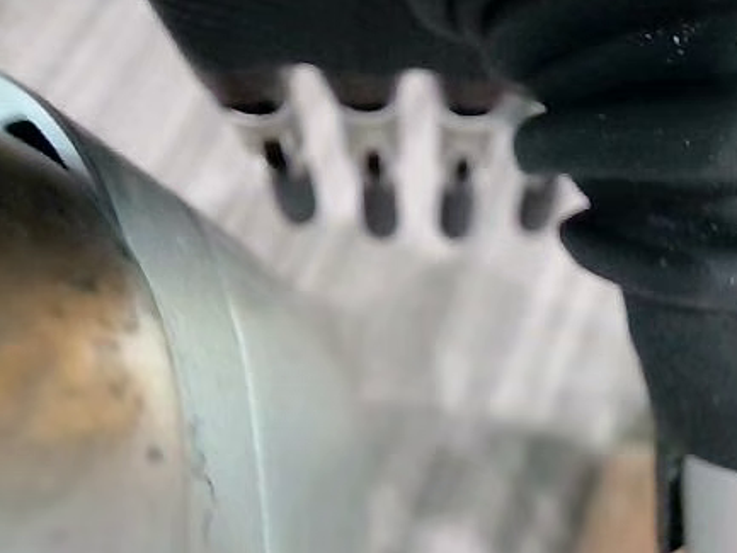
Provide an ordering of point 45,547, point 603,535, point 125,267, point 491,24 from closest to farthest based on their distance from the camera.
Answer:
point 491,24 → point 45,547 → point 125,267 → point 603,535

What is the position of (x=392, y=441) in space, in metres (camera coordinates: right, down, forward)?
(0.024, 0.165, 0.502)

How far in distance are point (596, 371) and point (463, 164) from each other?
49.3 cm

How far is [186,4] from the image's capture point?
75mm

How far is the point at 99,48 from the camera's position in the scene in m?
0.54

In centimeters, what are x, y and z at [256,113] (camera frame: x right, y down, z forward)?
(-2.8, -4.1, 13.9)

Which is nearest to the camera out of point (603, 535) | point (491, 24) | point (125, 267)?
point (491, 24)

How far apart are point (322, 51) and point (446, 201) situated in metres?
0.09

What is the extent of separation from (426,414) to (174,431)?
0.42 metres

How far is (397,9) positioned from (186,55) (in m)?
0.04

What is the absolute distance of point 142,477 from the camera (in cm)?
10.8

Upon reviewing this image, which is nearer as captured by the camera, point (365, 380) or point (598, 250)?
point (598, 250)

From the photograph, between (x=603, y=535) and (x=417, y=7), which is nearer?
(x=417, y=7)

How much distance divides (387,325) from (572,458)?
24.8 centimetres

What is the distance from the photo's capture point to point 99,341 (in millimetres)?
112

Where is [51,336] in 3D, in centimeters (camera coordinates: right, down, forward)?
(-5.8, 1.1, 9.8)

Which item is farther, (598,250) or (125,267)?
(125,267)

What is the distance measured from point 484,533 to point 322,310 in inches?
11.05

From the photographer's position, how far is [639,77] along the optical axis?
50mm

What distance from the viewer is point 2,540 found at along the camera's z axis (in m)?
0.08

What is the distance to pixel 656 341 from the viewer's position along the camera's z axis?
0.198ft

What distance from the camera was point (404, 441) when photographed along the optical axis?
50.4 centimetres

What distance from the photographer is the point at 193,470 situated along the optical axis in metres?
0.13
